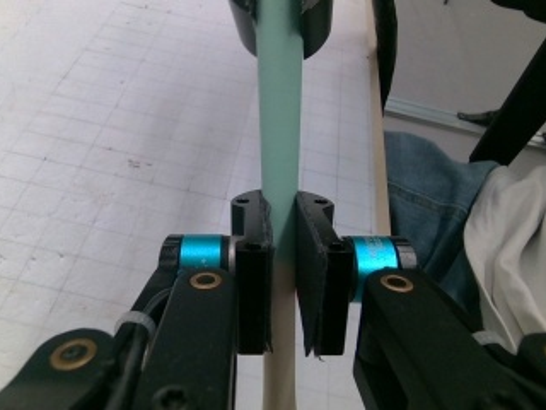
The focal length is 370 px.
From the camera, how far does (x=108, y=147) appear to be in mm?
239

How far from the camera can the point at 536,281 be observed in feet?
0.943

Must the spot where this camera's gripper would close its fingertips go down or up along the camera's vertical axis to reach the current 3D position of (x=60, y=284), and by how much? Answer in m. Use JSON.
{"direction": "down", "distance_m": 0.034}

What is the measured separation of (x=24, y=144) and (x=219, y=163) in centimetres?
12.8

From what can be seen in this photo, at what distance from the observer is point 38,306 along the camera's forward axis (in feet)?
0.578

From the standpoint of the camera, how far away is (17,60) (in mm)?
270

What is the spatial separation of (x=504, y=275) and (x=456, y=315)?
0.261m

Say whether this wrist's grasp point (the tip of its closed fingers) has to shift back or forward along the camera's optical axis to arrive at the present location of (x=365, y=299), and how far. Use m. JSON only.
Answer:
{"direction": "back", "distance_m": 0.042}

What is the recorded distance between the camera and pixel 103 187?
0.729 ft

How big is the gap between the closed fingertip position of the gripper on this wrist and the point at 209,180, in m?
0.135

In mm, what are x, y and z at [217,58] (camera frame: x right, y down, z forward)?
(-48, -126, 315)

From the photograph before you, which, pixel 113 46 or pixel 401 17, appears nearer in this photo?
pixel 113 46

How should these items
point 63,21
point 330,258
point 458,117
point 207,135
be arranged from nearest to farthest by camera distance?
point 330,258
point 207,135
point 63,21
point 458,117

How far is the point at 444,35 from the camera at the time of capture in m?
1.762

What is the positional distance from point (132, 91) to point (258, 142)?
0.345 feet

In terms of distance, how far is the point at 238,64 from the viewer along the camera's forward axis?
0.316 m

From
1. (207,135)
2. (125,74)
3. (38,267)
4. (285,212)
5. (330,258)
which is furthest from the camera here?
(125,74)

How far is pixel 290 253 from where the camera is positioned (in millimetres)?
95

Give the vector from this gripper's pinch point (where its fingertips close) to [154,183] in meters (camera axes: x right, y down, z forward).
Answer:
(-0.076, -0.021, 0.117)

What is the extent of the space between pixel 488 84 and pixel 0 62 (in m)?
1.751

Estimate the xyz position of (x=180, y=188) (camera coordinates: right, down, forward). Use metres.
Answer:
(-0.060, -0.010, 0.232)

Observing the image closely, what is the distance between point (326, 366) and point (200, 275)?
0.146m

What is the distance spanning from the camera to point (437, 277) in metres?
0.340

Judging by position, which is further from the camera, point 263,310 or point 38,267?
point 38,267

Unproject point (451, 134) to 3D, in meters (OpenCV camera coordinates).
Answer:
(0.619, -0.248, 1.344)

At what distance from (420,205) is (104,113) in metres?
0.285

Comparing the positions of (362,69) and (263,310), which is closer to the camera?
(263,310)
